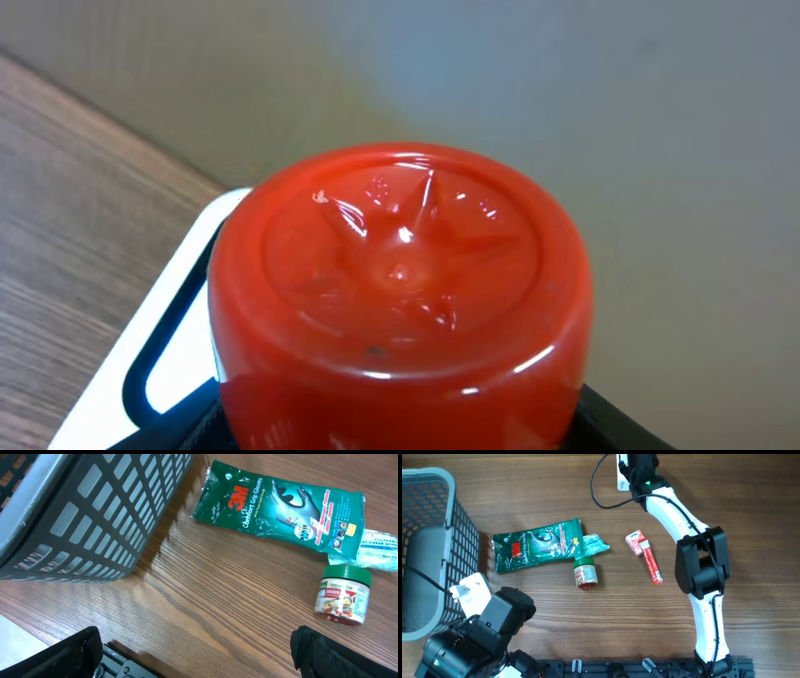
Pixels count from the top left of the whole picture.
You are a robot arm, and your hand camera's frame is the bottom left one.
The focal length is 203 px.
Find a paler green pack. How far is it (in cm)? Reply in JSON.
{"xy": [376, 550], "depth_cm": 33.9}
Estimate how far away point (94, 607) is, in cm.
37.5
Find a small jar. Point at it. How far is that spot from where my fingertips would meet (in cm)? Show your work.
Where the fingertips would meet: pixel (197, 637), depth ~ 9.5 cm
Small jar: pixel (343, 594), depth ~ 30.3 cm
Forward = object depth - fingertip depth = 30.3 - 9.5 = 20.8 cm
Right of the fingertips ~ 21.9 cm
Down from the fingertips ~ 0.8 cm
Total distance = sqrt(forward**2 + right**2 + down**2) = sqrt(20.8**2 + 21.9**2 + 0.8**2) = 30.2 cm
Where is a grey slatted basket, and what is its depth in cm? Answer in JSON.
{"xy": [93, 510], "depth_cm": 18.1}
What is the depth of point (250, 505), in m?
0.387
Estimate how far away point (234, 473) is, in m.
0.411
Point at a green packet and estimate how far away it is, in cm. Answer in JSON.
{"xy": [273, 507], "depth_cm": 38.1}
